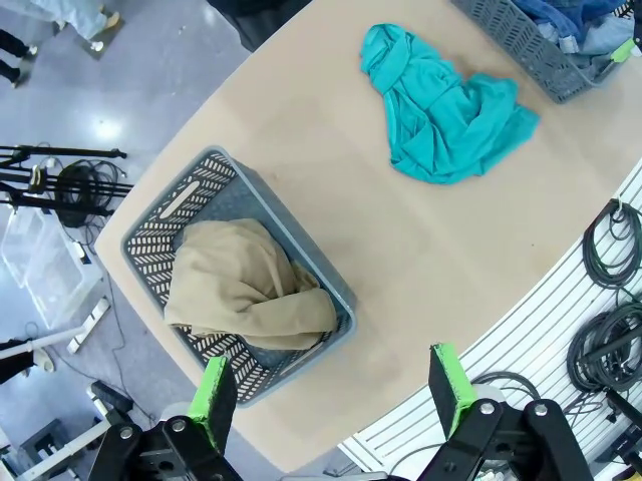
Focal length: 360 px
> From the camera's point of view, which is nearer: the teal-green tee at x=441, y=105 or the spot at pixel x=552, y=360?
the teal-green tee at x=441, y=105
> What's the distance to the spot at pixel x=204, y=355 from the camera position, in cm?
48.7 cm
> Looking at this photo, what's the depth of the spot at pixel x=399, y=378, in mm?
545 mm
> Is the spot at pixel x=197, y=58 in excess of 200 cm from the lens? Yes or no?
no
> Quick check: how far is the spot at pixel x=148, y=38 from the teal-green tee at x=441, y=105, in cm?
177.9 cm
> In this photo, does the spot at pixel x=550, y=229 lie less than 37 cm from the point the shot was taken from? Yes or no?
no
